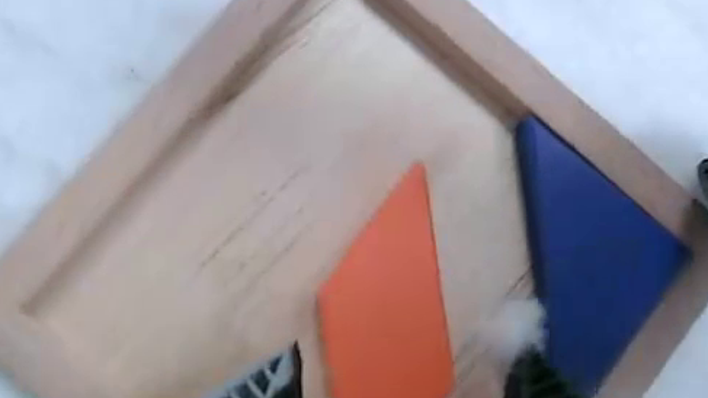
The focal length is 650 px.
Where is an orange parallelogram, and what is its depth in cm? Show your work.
Position in the image: (384, 355)
Opposite edges: (321, 352), (448, 335)
Span in pixels = sqrt((448 - 321)^2 + (352 - 335)^2) = 128 px
Real span: about 2.8 cm
Depth = focal length * real span / span in pixels = 650 * 2.8 / 128 = 14.2 cm
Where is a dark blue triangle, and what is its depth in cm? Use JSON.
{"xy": [588, 267], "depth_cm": 14.3}
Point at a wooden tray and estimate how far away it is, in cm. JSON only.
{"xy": [153, 119], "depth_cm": 14.2}
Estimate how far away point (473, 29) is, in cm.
14.8
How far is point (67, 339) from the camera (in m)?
0.137
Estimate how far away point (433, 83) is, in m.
0.152
